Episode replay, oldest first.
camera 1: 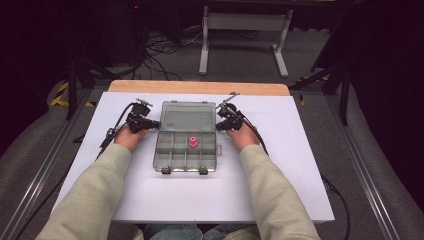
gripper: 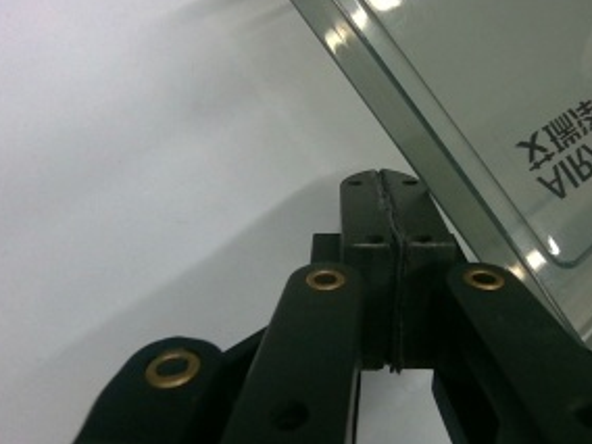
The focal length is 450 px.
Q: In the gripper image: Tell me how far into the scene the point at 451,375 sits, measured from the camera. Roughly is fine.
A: 78 mm
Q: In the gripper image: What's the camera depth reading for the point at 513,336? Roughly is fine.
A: 62 mm
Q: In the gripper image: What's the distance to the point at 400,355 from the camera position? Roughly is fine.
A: 84 mm
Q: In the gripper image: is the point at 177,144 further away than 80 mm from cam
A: yes
